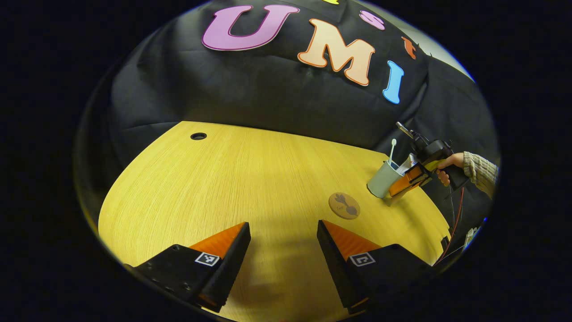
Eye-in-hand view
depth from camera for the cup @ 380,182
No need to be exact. 33 cm
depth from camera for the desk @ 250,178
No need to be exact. 30 cm
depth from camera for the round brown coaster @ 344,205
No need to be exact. 29 cm
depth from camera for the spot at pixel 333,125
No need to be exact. 57 cm
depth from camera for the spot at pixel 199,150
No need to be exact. 32 cm
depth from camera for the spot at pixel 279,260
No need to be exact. 16 cm
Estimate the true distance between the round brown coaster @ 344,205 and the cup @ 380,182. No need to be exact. 14 cm
